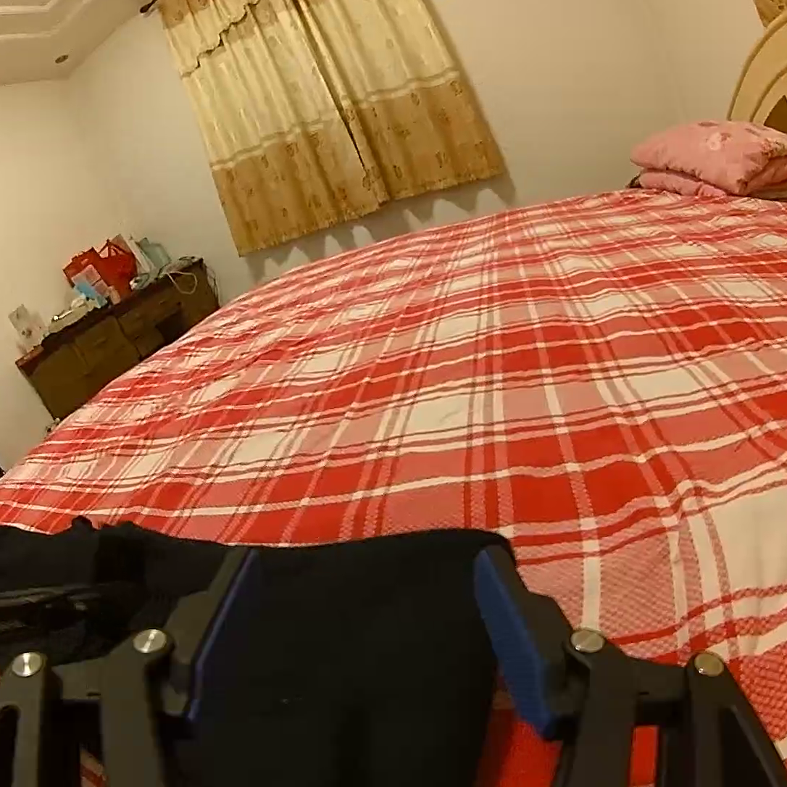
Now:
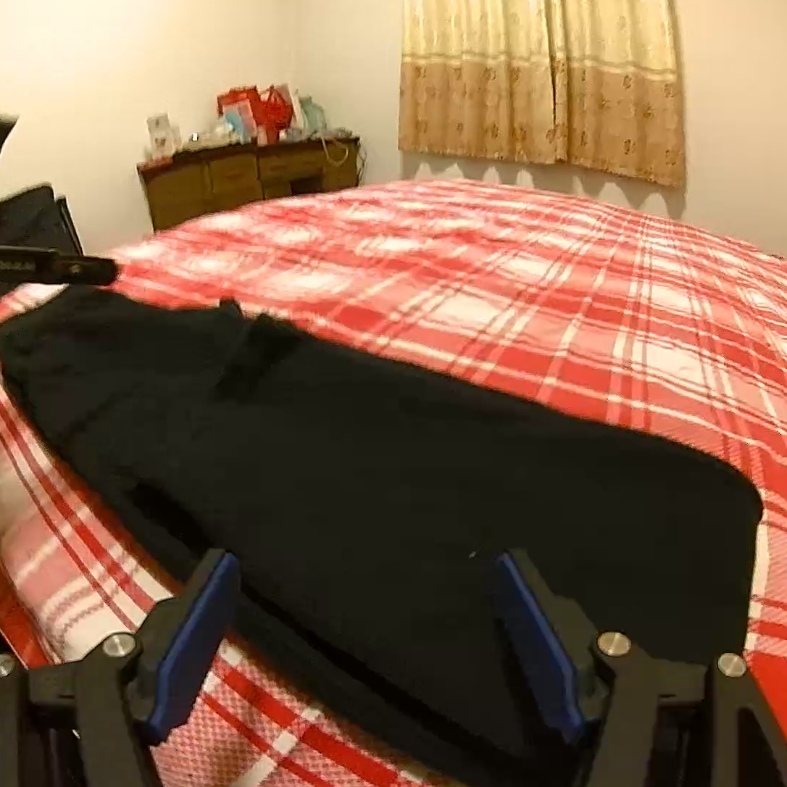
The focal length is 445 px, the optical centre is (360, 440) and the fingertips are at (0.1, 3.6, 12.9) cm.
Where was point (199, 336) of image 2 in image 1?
[63, 567]
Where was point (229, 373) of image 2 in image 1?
[100, 605]
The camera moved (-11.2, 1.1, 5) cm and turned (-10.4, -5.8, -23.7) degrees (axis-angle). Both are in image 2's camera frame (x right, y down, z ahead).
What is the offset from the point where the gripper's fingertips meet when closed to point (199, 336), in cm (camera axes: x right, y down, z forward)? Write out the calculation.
Same point in image 1: (63, 567)
Lens distortion: too large to triangulate
Depth ≈ 26.2 cm
Right of the camera ≈ -10.2 cm
Down from the camera ≈ -6.5 cm
From the fingertips = (right, down, depth) - fingertips = (-10.2, -6.5, 26.2) - (0.1, 3.6, 12.9) = (-10.3, -10.1, 13.3) cm
Between the fingers? no
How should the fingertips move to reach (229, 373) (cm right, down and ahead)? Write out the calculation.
Same point in image 1: (100, 605)
Lens distortion: too large to triangulate
Depth ≈ 22.6 cm
Right of the camera ≈ -6.9 cm
Down from the camera ≈ -3.5 cm
From the fingertips = (right, down, depth) - fingertips = (-6.9, -3.5, 22.6) - (0.1, 3.6, 12.9) = (-7.0, -7.1, 9.7) cm
Between the fingers? no
